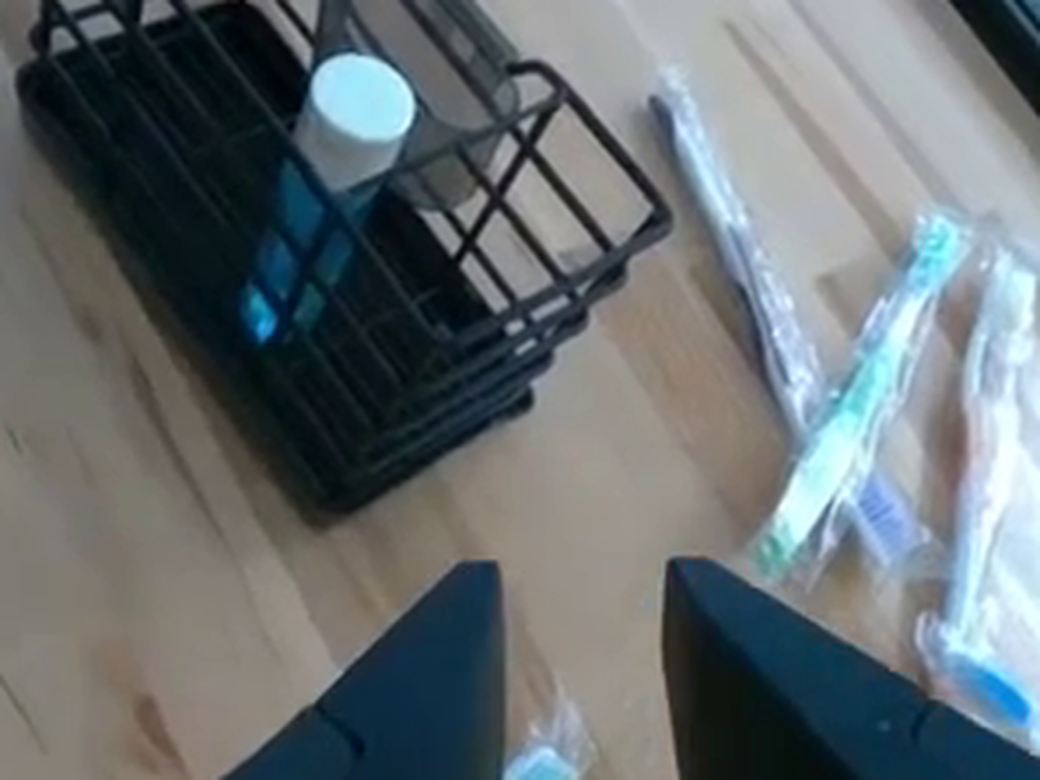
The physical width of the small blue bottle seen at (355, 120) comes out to 21 mm.
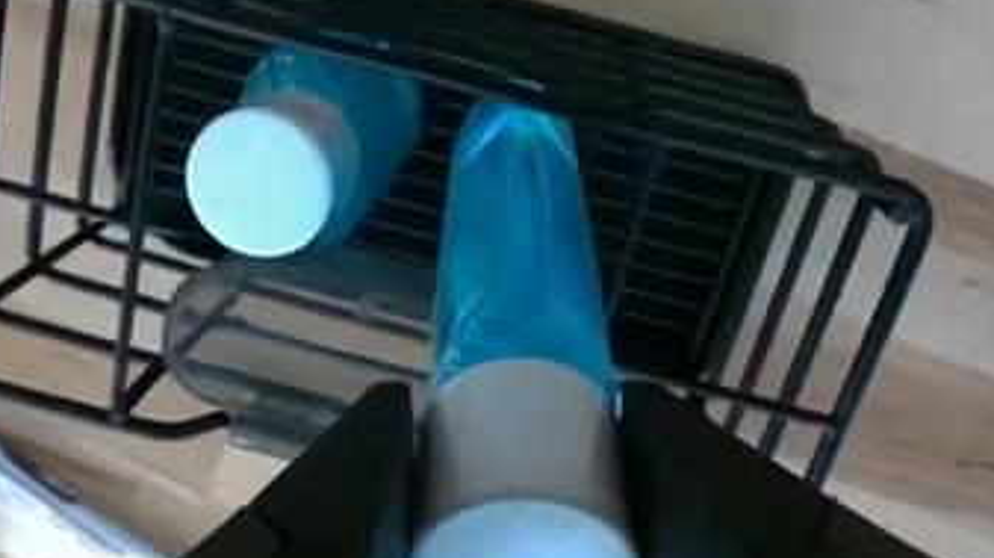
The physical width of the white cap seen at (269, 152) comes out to 22 mm.
